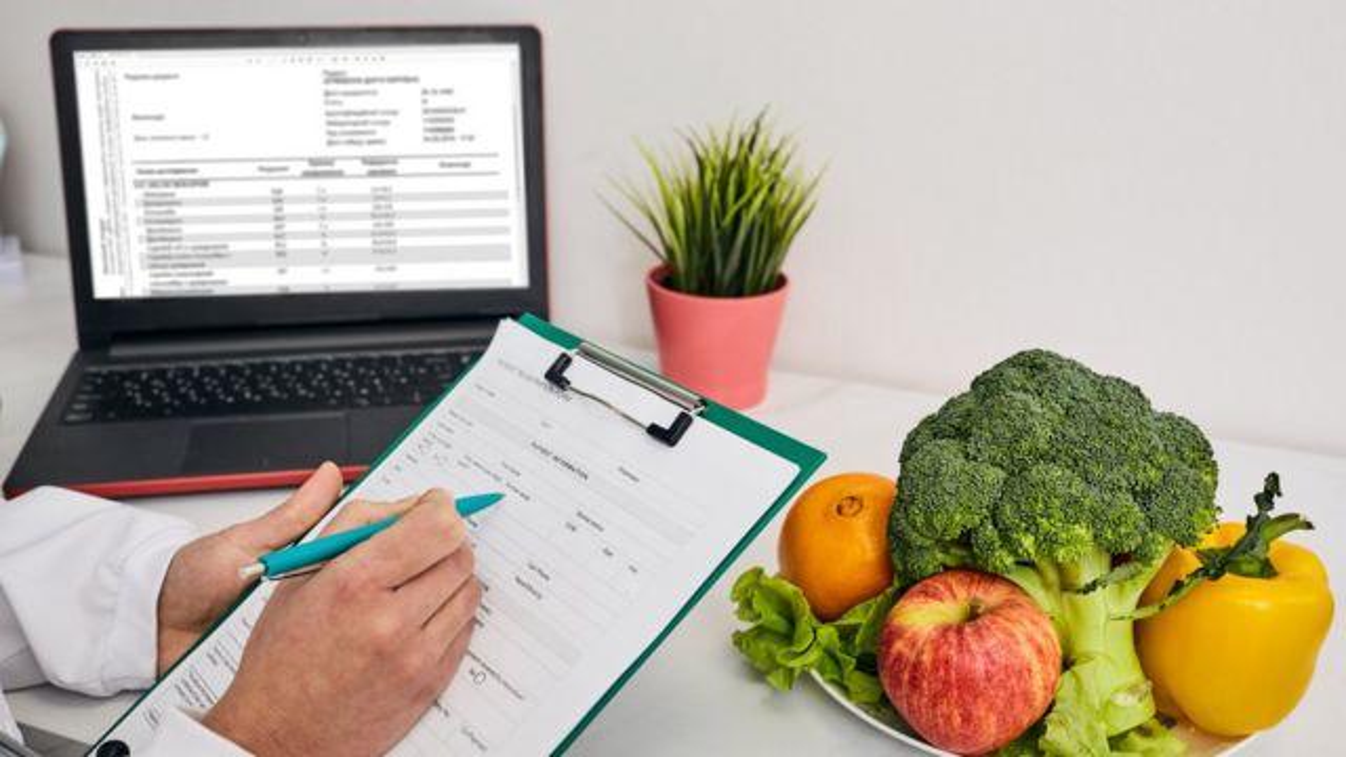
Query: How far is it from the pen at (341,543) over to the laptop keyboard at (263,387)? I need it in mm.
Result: About 432 millimeters, straight-line.
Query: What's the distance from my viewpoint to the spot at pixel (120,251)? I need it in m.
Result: The spot at pixel (120,251) sits about 1.418 meters away.
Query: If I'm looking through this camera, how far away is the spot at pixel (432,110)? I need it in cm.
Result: The depth is 141.3 centimeters.
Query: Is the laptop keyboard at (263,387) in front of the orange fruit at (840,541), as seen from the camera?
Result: no
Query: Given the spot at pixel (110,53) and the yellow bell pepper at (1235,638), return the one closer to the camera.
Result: Pretty sure it's the yellow bell pepper at (1235,638).
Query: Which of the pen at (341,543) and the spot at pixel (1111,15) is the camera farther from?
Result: The spot at pixel (1111,15) is the farther one.
